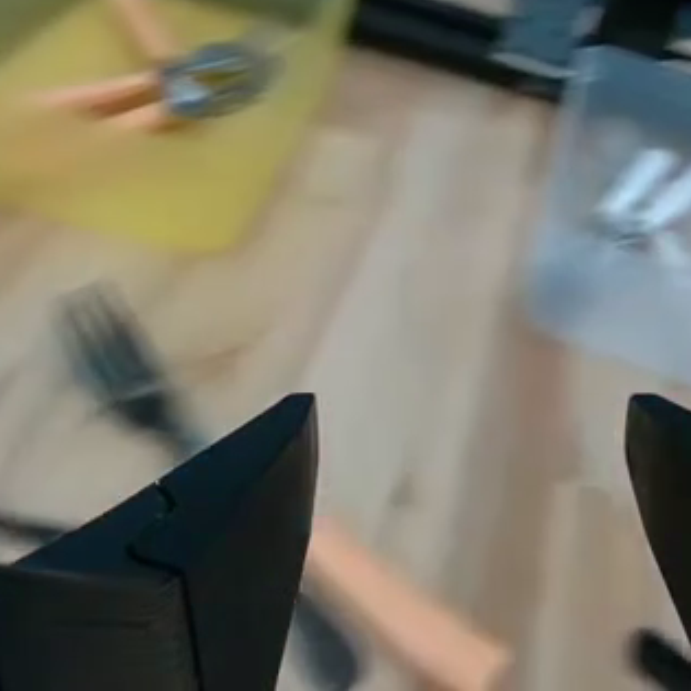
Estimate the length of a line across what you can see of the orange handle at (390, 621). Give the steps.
True size ≈ 2.0 cm
Endpoints: (377, 641), (415, 587)
Size in the image = √((415 - 377)² + (641 - 587)²) = 66 px
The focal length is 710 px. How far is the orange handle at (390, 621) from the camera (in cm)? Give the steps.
Distance from the camera = focal length · true size / size in the image = 710 · 2.0 / 66 = 21.5 cm
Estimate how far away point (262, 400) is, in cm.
28.1
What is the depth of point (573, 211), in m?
0.39
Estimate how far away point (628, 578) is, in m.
0.26
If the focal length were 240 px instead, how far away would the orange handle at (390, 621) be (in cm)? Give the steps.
Distance from the camera = focal length · true size / size in the image = 240 · 2.0 / 66 = 7.3 cm
